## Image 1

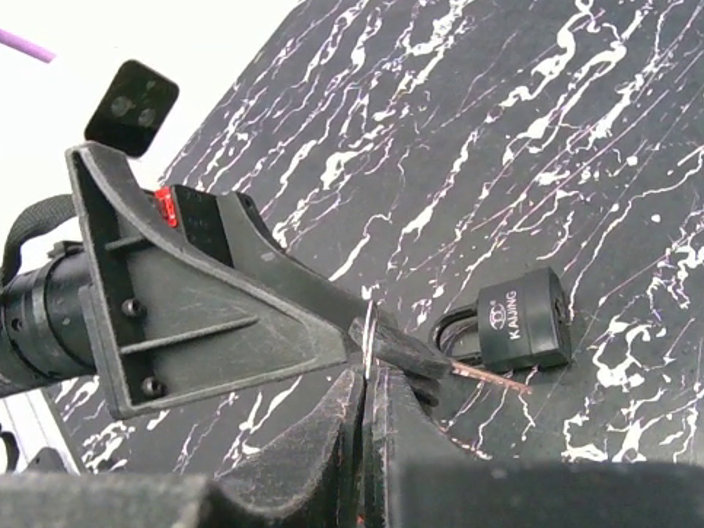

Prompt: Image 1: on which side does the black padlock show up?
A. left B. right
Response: B

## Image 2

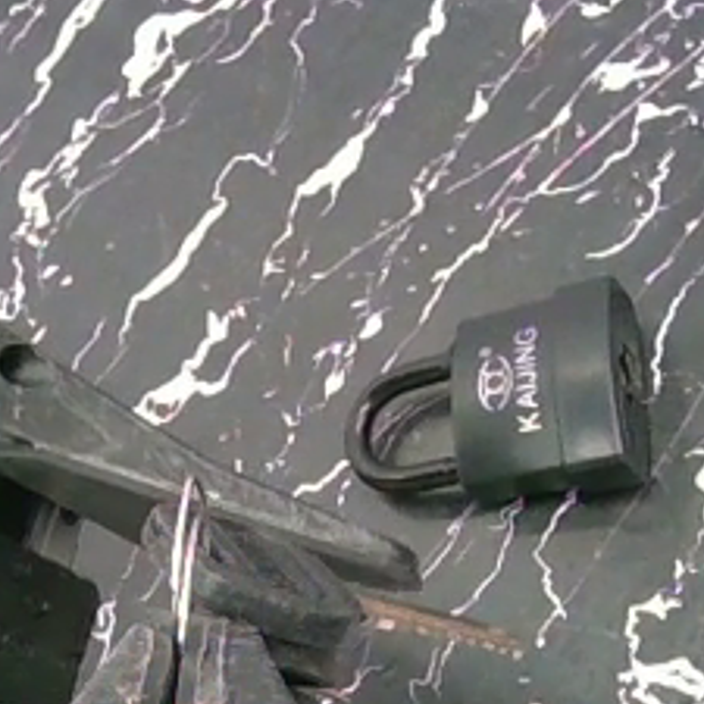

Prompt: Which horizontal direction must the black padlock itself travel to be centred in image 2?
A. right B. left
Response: B

